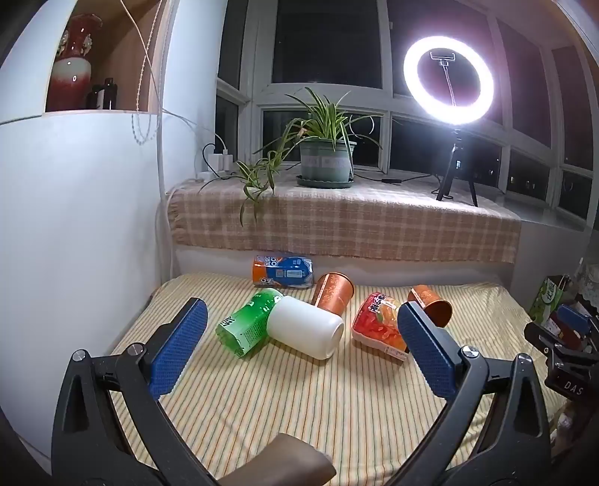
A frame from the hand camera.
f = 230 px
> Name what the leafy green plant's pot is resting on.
A saucer on the cloth-covered window ledge.
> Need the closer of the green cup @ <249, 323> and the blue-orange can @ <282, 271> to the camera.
green cup
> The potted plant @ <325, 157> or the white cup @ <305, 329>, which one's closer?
white cup
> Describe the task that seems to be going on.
A gripper seems to be about to pick up or sort the cans, cups and other items lying on a striped cloth.
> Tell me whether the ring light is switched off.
No, the ring light is glowing.
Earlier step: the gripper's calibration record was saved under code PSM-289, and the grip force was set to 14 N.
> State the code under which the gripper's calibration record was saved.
The calibration record was saved under code PSM-289.
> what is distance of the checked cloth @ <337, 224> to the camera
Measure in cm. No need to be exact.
47
